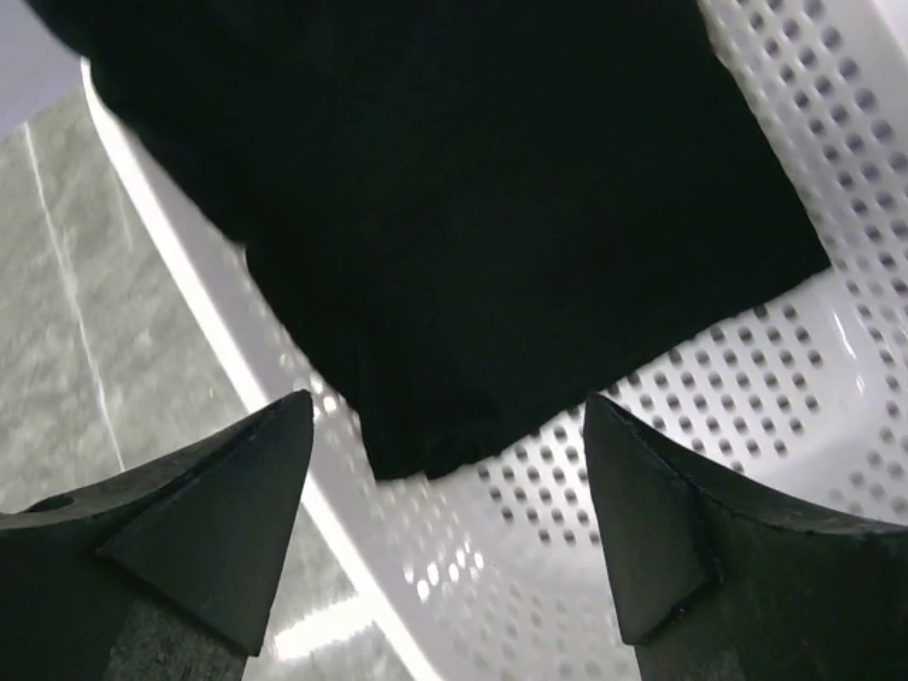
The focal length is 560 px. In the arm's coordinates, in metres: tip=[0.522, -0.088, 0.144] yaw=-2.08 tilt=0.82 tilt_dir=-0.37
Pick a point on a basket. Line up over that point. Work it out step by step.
Basket: pixel (477, 566)
Spot straight below the gripper: (490, 363)
Offset right in the image ~ -0.004 m
Offset up in the image ~ -0.091 m
Image right, in the arm's axes = (cos(yaw), sin(yaw)) = (cos(-2.08), sin(-2.08)) = (-0.487, -0.873)
Image up, in the arm's axes = (-sin(yaw), cos(yaw)) = (0.873, -0.487)
Move = offset right * image right + offset up * image up = -0.004 * (-0.487, -0.873) + (-0.091) * (0.873, -0.487) = (-0.077, 0.048) m
Goal = tip + move = (0.522, -0.088) + (-0.077, 0.048) = (0.445, -0.040) m
Length of the move = sqrt((-0.077)**2 + 0.048**2) = 0.091 m
Lined up already (within 0.02 m)? 0.091 >= 0.02, so no
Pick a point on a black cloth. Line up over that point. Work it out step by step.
Black cloth: pixel (490, 205)
Spot straight below the gripper: (490, 363)
Offset right in the image ~ -0.001 m
Offset up in the image ~ 0.071 m
Image right, in the arm's axes = (cos(yaw), sin(yaw)) = (cos(-2.08), sin(-2.08)) = (-0.487, -0.873)
Image up, in the arm's axes = (-sin(yaw), cos(yaw)) = (0.873, -0.487)
Move = offset right * image right + offset up * image up = -0.001 * (-0.487, -0.873) + 0.071 * (0.873, -0.487) = (0.062, -0.034) m
Goal = tip + move = (0.522, -0.088) + (0.062, -0.034) = (0.584, -0.122) m
Length of the move = sqrt(0.062**2 + (-0.034)**2) = 0.071 m
Lined up already (within 0.02 m)? 0.071 >= 0.02, so no
